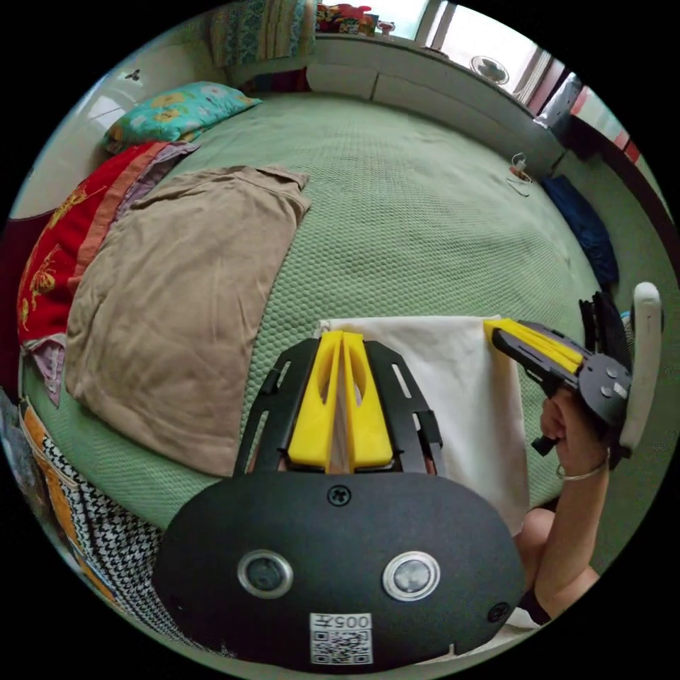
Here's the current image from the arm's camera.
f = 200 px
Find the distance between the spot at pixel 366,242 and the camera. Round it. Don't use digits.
Twenty-five centimetres
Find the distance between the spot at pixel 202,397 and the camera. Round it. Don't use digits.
Seventeen centimetres
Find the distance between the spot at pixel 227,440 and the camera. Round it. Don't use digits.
Eighteen centimetres
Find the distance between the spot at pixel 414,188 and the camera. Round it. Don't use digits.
Thirty-one centimetres
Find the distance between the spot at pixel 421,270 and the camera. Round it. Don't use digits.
Twenty-five centimetres
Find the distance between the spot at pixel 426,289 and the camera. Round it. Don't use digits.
Twenty-five centimetres
